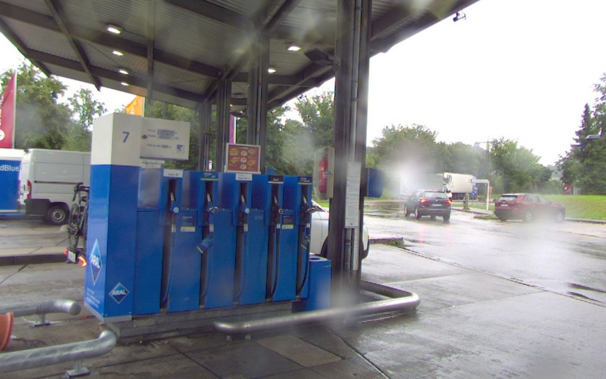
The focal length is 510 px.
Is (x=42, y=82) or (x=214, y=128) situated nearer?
(x=214, y=128)

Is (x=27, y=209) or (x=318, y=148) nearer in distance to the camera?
(x=318, y=148)

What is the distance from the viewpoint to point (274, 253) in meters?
5.55

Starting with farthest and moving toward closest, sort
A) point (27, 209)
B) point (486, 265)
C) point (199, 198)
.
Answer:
point (27, 209) > point (486, 265) > point (199, 198)

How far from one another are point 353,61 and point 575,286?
16.1 feet

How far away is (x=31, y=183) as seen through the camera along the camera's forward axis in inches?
632

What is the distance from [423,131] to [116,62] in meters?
65.4

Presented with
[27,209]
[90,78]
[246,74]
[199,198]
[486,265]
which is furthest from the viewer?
[90,78]

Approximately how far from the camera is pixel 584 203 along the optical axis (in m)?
39.9

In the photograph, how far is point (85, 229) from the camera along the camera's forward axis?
14.3 ft

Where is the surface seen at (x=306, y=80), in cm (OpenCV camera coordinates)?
(11, -404, 1992)

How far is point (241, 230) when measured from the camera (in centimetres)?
517

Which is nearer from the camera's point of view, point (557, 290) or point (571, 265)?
point (557, 290)

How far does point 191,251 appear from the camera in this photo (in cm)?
497

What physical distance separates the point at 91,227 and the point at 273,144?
49.0 meters

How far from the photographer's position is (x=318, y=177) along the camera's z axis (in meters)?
6.38

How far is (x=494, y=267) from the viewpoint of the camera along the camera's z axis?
9.69 metres

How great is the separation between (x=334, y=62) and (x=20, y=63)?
41092 mm

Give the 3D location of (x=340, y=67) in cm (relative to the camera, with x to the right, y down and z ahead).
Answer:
(45, -146, 647)

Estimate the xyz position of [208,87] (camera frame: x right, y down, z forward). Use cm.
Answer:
(-390, -404, 2075)

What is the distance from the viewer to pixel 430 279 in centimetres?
824

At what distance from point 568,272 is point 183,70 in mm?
14409

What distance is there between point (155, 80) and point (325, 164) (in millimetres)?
17161
